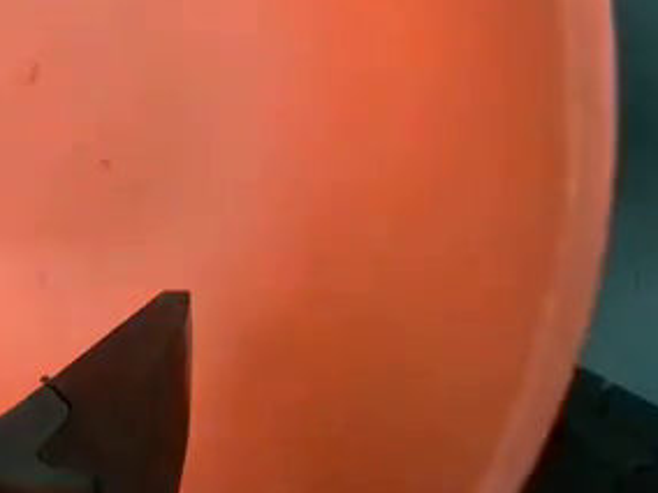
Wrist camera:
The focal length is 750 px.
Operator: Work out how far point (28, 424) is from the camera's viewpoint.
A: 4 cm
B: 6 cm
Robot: B: 6 cm
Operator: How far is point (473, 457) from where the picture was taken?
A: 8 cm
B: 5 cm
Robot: A: 8 cm
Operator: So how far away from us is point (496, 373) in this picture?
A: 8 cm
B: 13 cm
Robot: A: 8 cm
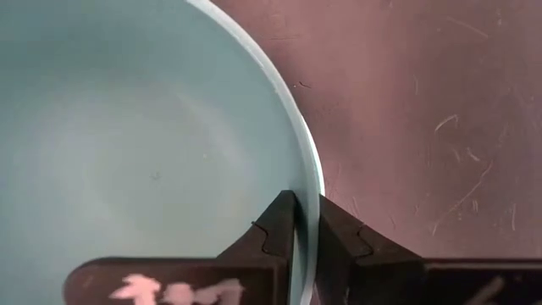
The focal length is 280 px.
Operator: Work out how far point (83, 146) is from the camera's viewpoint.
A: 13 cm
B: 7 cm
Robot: A: 13 cm
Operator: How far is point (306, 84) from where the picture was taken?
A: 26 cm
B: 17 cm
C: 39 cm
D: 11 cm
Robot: B: 17 cm
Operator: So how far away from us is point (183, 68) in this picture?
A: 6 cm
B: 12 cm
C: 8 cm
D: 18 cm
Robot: B: 12 cm
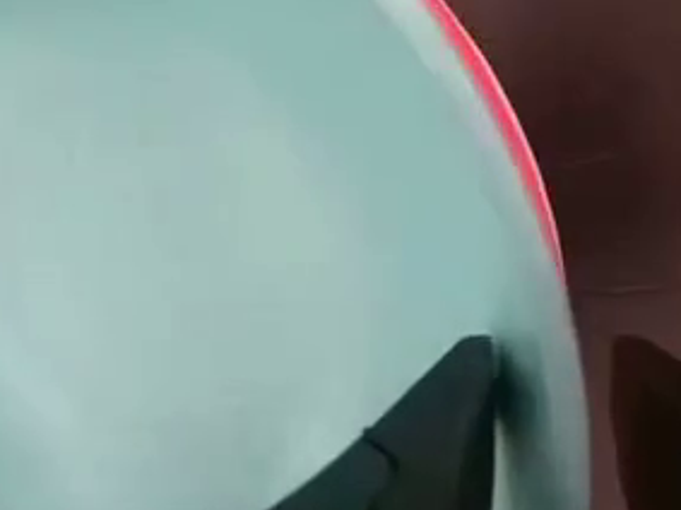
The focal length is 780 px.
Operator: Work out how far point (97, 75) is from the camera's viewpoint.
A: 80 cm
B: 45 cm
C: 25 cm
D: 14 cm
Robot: D: 14 cm
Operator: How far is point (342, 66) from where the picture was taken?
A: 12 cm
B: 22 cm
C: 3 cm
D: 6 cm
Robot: A: 12 cm
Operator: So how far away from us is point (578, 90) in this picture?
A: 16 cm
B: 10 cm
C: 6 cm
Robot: A: 16 cm
